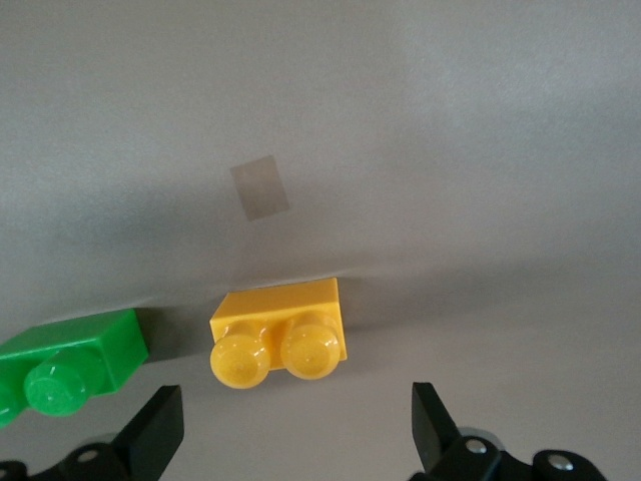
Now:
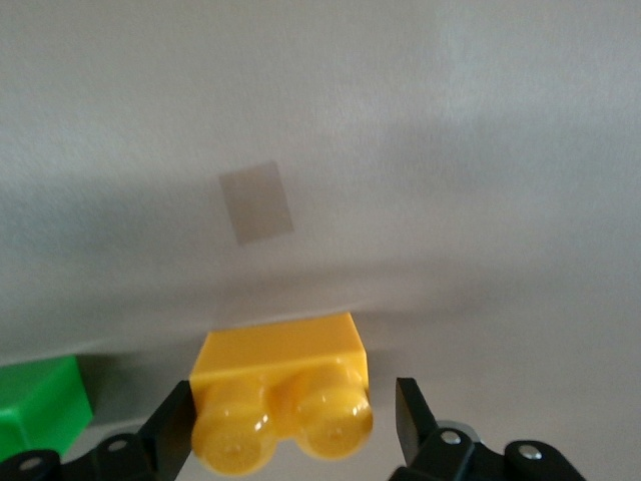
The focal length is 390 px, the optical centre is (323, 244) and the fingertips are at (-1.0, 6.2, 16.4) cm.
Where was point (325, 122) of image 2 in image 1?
[309, 123]
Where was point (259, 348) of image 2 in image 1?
[263, 302]
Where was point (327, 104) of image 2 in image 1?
[309, 108]
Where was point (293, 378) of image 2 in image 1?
[284, 321]
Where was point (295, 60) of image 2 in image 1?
[283, 75]
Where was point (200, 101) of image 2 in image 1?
[213, 112]
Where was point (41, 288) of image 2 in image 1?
[108, 259]
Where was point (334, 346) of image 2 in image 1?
[317, 299]
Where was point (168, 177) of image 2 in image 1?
[193, 172]
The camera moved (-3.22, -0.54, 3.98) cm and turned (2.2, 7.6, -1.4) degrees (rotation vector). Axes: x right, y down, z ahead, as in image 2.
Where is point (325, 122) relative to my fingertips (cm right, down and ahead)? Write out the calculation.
In image 1: (309, 123)
Lens distortion: small
Corrected for the turn = (309, 123) rotated by (-2.2, -7.6, 1.4) degrees = (260, 137)
Shift in x = 260 - 325 = -65 px
Pixels from centre = 260 - 323 = -63 px
Depth = (focal length * move right - pixels from centre * move ahead) / shift = (390 * (-3.22) - (-63) * 3.98) / (-65) = (-1255.8 - (-250.74)) / (-65) = -1005.06 / (-65) = 15.5 cm
Right of the camera = (x - centre x) * depth / focal length = (325 - 323) * 15.5 / 390 = 0.1 cm
Down from the camera = (y - centre y) * depth / focal length = (122 - 244) * 15.5 / 390 = -4.8 cm
From the fingertips = (right, down, depth) - fingertips = (0.1, -4.8, 15.5) - (-1.0, 6.2, 16.4) = (1.1, -11.0, -0.9) cm
Between the fingers? no
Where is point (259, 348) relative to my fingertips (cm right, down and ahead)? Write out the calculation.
In image 1: (263, 302)
Lens distortion: small
Corrected for the turn = (263, 302) rotated by (-2.2, -7.6, 1.4) degrees = (206, 317)
Shift in x = 206 - 259 = -53 px
Pixels from centre = 206 - 323 = -117 px
Depth = (focal length * move right - pixels from centre * move ahead) / shift = (390 * (-3.22) - (-117) * 3.98) / (-53) = (-1255.8 - (-465.66)) / (-53) = -790.14 / (-53) = 14.9 cm
Right of the camera = (x - centre x) * depth / focal length = (259 - 323) * 14.9 / 390 = -2.4 cm
Down from the camera = (y - centre y) * depth / focal length = (348 - 244) * 14.9 / 390 = 4.0 cm
From the fingertips = (right, down, depth) - fingertips = (-2.4, 4.0, 14.9) - (-1.0, 6.2, 16.4) = (-1.4, -2.2, -1.5) cm
Between the fingers? no
